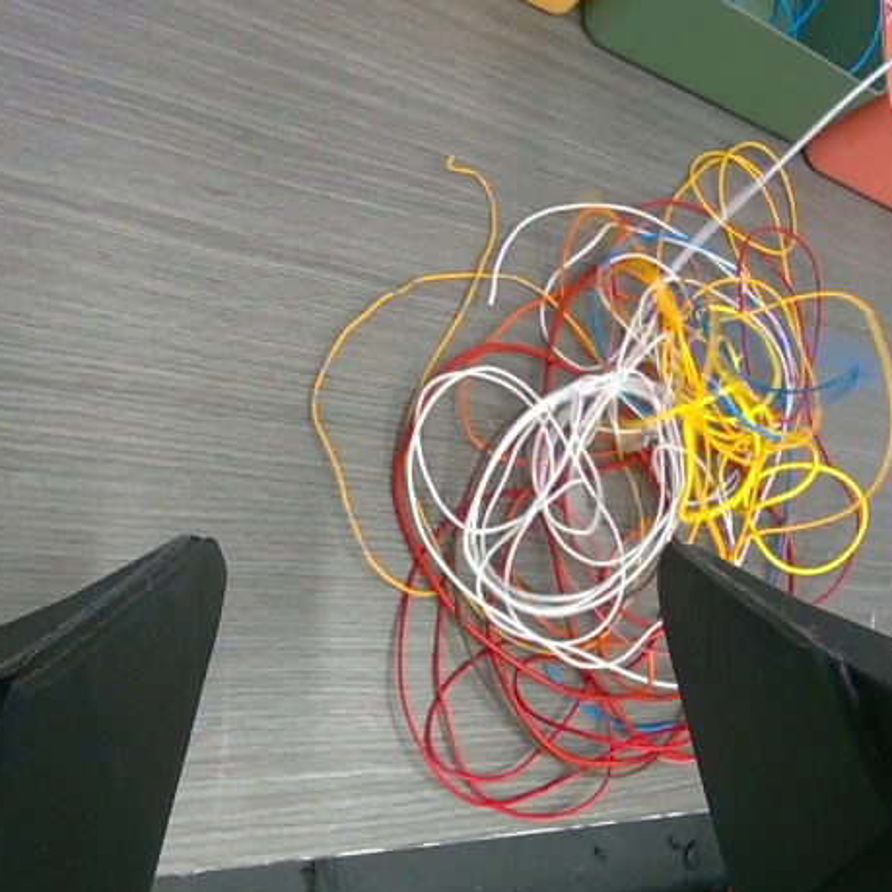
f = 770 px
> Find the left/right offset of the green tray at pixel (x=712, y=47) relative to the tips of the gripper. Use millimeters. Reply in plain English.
In the left-right direction, the green tray at pixel (x=712, y=47) is displaced from the claw by 142 mm to the right.
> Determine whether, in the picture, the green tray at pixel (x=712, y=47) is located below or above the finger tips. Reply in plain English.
The green tray at pixel (x=712, y=47) appears above the finger tips in the picture.
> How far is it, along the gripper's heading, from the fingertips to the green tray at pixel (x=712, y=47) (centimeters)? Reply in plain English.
Measured along the approach axis, the fingertips are short of the green tray at pixel (x=712, y=47) by 34.7 cm.
